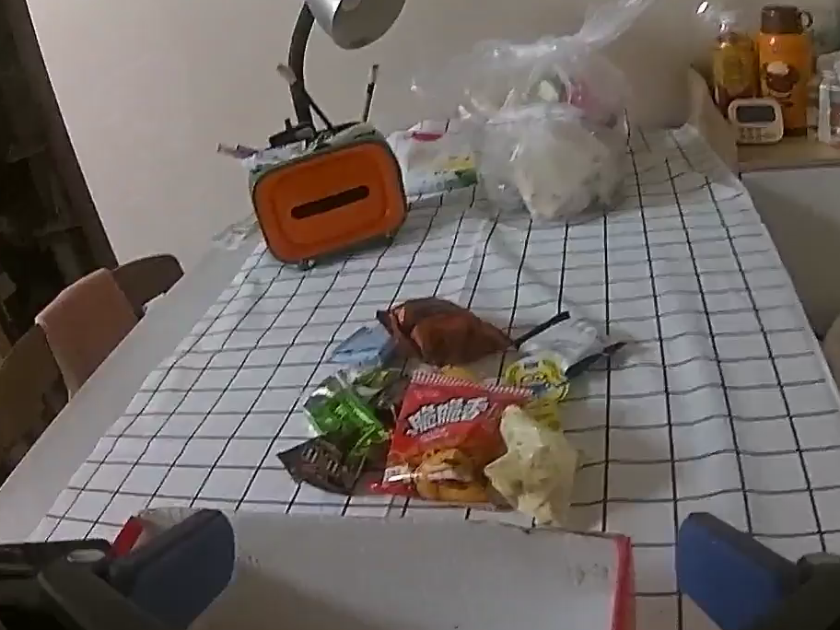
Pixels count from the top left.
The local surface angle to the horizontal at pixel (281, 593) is 85 degrees.
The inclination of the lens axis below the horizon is 29 degrees.
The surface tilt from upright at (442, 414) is 77 degrees.
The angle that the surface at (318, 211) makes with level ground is 86 degrees.
